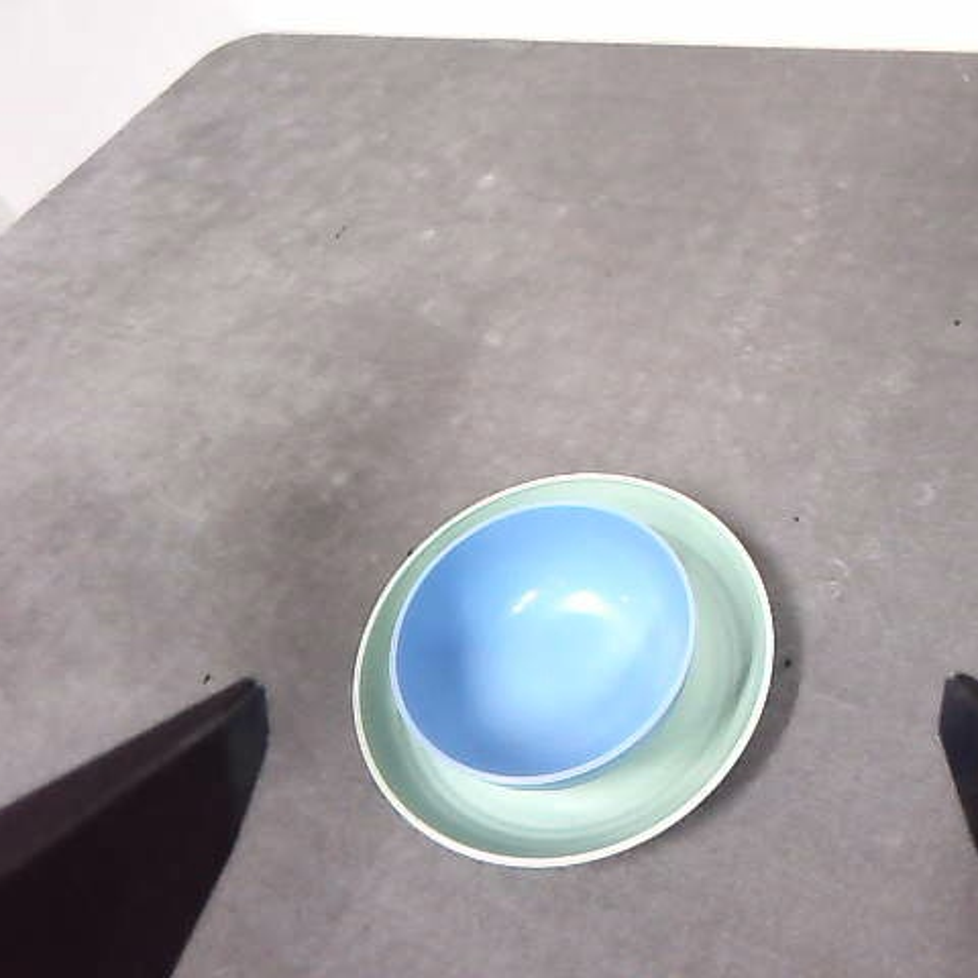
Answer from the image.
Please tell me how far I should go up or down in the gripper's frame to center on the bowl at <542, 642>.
It's 16.6 centimeters down.

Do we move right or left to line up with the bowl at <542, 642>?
Left, I think.

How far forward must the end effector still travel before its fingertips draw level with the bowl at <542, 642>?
Still 29.4 centimeters.

